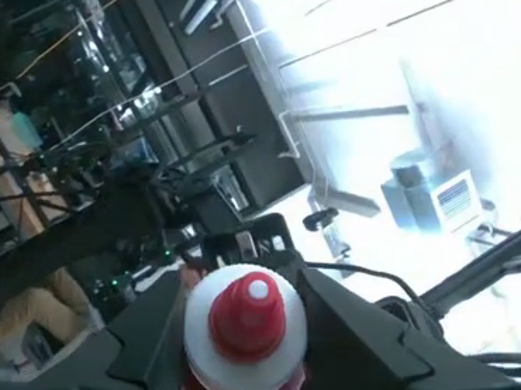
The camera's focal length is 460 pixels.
From this photo, how wide is the red cap at 248,306? About 1.5 cm, judging by the image.
What's the depth of the red cap at 248,306 in this frame? Around 8.7 cm.
